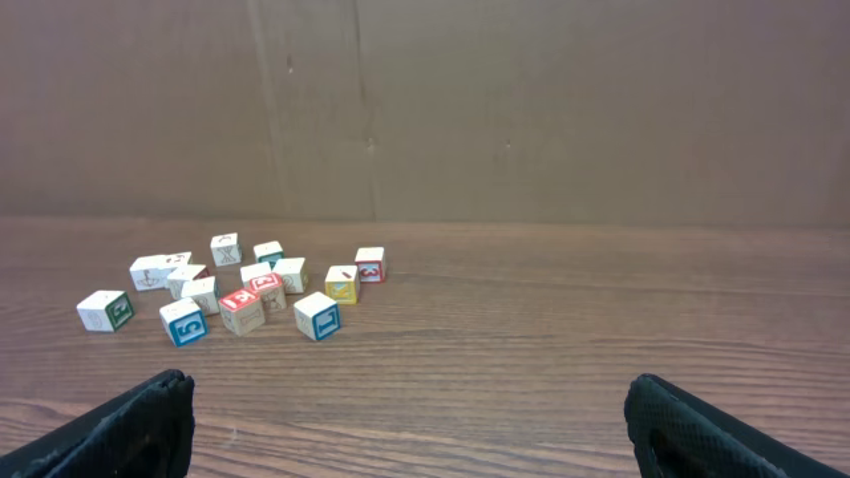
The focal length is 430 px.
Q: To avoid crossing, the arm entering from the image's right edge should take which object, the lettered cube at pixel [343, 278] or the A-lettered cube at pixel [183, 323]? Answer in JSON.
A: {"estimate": "the lettered cube"}
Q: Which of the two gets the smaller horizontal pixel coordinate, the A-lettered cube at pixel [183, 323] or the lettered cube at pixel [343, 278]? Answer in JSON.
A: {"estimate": "the A-lettered cube"}
